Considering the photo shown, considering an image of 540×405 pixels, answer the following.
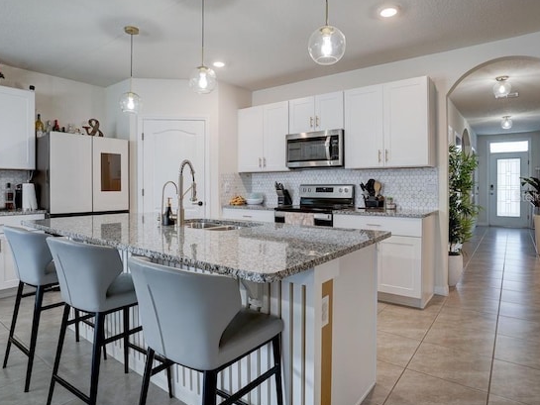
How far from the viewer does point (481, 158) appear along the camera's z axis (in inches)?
405

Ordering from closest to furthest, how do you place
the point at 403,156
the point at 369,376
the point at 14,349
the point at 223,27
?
the point at 369,376
the point at 14,349
the point at 223,27
the point at 403,156

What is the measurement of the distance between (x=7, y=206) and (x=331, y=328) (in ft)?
13.4

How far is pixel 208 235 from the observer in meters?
2.01

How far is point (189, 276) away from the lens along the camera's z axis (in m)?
1.15

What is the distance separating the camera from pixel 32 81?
4296 mm

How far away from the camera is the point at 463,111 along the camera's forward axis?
7089 mm

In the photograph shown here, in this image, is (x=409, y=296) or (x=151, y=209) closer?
(x=409, y=296)

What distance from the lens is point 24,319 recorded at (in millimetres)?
3152

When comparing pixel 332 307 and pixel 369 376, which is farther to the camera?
pixel 369 376

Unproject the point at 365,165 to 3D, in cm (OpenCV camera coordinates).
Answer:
(104, -40, 404)

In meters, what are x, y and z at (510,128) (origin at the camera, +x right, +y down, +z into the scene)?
(5.84, -1.81, 9.06)

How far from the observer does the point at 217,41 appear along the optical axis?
3.48 metres

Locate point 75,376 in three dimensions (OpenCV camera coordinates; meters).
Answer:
(-1.20, 1.08, 2.24)

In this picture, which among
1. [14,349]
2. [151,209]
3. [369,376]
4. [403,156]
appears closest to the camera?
[369,376]

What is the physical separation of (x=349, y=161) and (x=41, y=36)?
10.9ft

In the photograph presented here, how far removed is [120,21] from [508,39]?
139 inches

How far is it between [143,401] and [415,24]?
11.1 ft

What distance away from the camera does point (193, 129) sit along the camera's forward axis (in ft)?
15.5

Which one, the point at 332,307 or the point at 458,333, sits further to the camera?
the point at 458,333

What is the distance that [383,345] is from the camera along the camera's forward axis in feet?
9.03

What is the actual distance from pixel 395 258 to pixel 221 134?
2674 millimetres

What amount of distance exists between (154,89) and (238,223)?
9.18 feet
